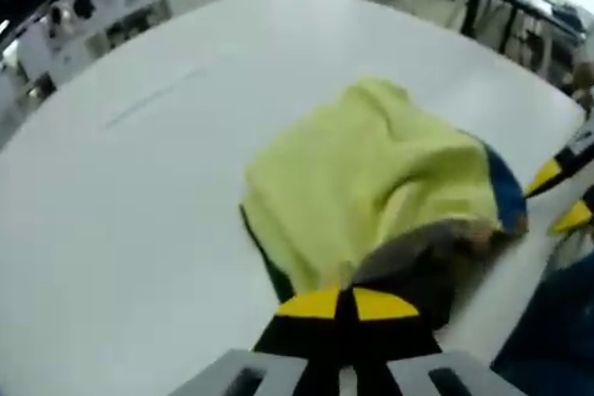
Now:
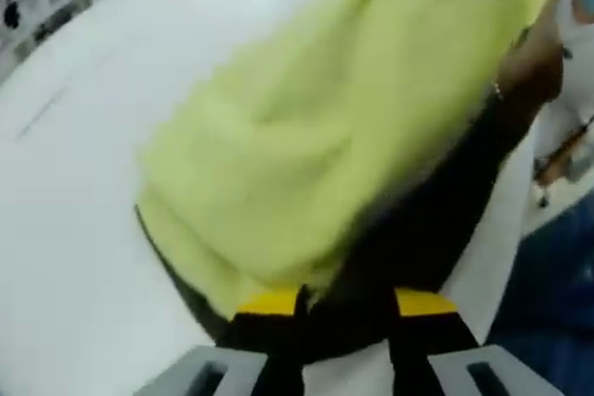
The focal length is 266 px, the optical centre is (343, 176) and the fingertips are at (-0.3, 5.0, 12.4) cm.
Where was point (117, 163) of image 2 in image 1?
[222, 169]
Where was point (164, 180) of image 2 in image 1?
[266, 188]
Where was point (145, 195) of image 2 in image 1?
[249, 198]
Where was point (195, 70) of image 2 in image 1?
[284, 99]
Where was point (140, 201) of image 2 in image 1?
[245, 202]
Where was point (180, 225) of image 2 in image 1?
[277, 227]
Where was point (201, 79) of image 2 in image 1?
[293, 112]
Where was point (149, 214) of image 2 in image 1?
[252, 214]
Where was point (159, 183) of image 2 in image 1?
[262, 189]
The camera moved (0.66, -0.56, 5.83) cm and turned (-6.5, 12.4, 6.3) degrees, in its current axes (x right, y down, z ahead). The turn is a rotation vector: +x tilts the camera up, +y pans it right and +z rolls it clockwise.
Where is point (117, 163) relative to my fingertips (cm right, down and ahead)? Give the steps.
Match in image 1: (222, 169)
Lens distortion: too large to triangulate
Depth by eye ≈ 16.5 cm
Right of the camera ≈ -19.2 cm
Down from the camera ≈ -1.2 cm
From the fingertips = (right, down, depth) − fingertips = (-19.2, -1.2, 16.5) − (-0.3, 5.0, 12.4) = (-18.9, -6.2, 4.1) cm
Would the fingertips close on that exact spot? no
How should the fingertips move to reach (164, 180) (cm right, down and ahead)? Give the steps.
Match in image 1: (266, 188)
Lens distortion: too large to triangulate
Depth by eye ≈ 14.5 cm
Right of the camera ≈ -11.7 cm
Down from the camera ≈ 0.2 cm
From the fingertips = (right, down, depth) − fingertips = (-11.7, 0.2, 14.5) − (-0.3, 5.0, 12.4) = (-11.4, -4.8, 2.1) cm
Would the fingertips close on that exact spot? no
